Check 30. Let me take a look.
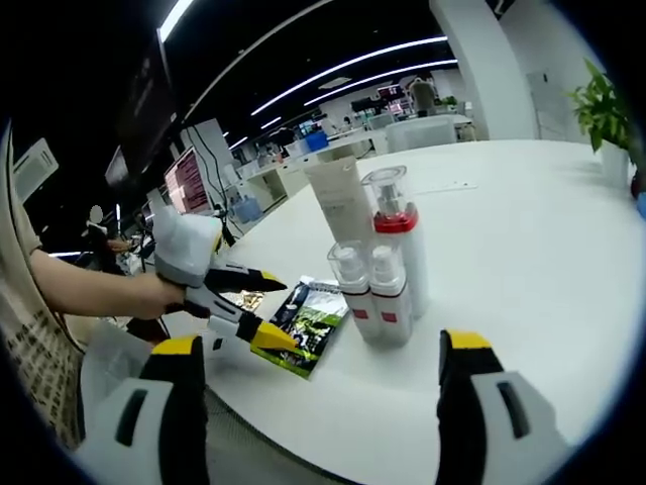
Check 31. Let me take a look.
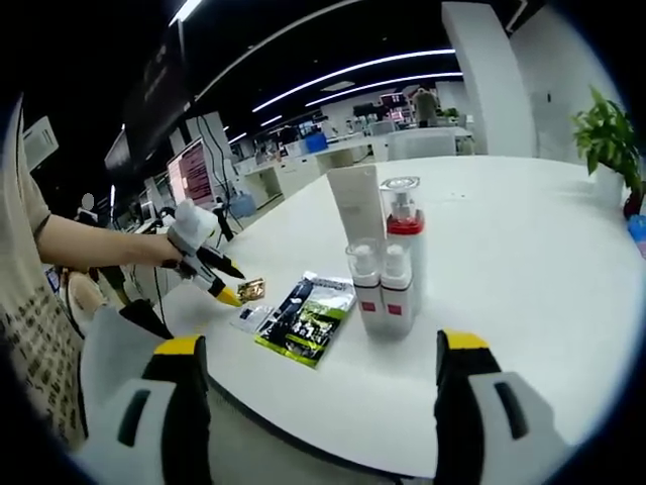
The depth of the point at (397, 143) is 1.151 m.
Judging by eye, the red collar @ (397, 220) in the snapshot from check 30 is 0.168 m from the camera.
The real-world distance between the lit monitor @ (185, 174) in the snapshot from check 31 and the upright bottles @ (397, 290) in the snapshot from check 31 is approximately 0.784 m.
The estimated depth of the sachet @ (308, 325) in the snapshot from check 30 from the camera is 0.269 m.
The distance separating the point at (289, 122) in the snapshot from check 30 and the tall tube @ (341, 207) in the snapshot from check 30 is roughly 5.860 m.
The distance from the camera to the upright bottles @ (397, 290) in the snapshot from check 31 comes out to 0.186 m.
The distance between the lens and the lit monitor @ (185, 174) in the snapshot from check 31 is 0.638 m.
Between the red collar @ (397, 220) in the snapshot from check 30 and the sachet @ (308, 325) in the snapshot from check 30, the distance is 0.184 m.
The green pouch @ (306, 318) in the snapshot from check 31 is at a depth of 0.289 m.
